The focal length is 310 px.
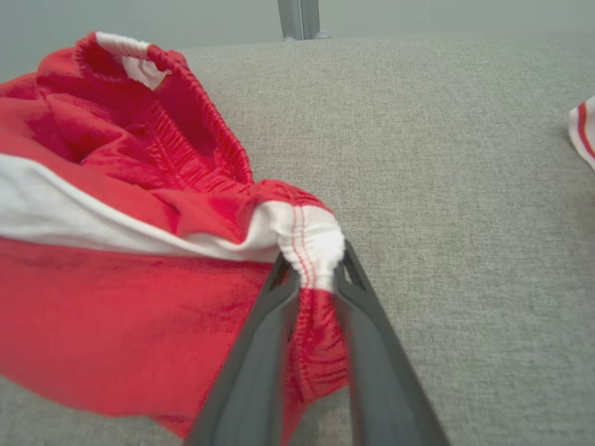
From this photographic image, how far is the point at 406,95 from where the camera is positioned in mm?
193

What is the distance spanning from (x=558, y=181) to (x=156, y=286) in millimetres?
187

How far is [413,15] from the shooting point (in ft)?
1.505

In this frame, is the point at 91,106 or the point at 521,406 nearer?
the point at 521,406

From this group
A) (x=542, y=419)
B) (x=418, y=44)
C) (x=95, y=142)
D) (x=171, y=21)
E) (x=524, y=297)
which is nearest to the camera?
(x=542, y=419)

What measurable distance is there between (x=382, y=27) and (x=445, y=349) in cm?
52.3

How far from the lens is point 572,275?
115mm

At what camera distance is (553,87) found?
0.620ft

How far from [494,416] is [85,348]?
140mm

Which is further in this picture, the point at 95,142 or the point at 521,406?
the point at 95,142

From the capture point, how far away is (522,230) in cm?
12.8

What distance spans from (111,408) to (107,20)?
62.1 cm

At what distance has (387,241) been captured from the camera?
0.430ft

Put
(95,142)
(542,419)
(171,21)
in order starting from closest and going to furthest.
(542,419) < (95,142) < (171,21)

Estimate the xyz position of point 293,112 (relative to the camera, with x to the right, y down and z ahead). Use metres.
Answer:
(-0.002, -0.069, 0.190)

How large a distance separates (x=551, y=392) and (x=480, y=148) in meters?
0.115

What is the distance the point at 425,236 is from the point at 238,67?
0.196 m

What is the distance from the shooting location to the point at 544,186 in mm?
141

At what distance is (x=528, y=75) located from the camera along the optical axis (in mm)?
199

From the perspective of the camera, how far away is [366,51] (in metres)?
0.234

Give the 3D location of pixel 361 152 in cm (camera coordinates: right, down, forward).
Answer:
(3.4, -3.8, 16.4)

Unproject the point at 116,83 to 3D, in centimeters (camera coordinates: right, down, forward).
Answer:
(-9.3, -7.2, 15.6)

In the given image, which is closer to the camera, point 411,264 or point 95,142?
point 411,264
